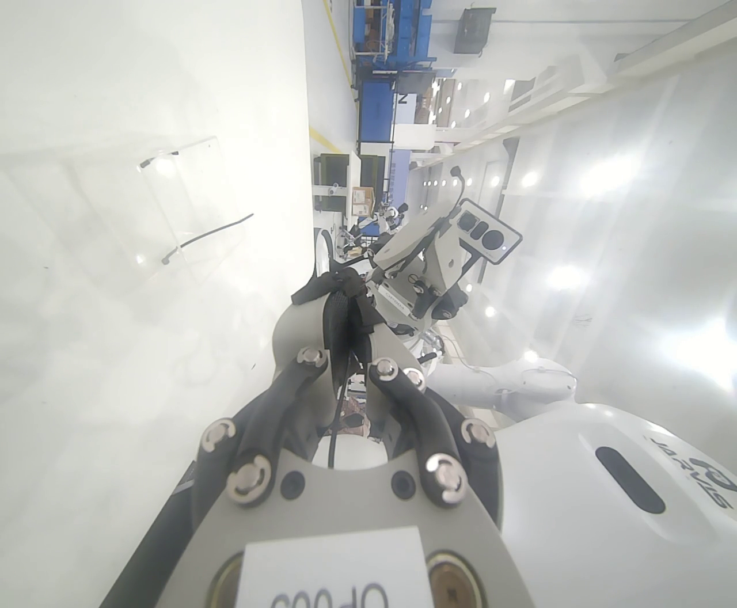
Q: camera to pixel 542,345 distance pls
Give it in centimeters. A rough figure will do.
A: Maybe 474 cm.
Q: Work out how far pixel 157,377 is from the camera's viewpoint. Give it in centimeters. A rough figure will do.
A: About 23 cm.
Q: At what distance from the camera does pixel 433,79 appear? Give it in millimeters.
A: Somewhere near 4692 mm.
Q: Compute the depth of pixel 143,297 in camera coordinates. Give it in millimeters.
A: Pixel 143,297 sits about 207 mm away.
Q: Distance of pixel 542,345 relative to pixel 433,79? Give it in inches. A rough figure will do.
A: Somewhere around 207 in.
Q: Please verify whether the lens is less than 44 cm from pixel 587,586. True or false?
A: True.
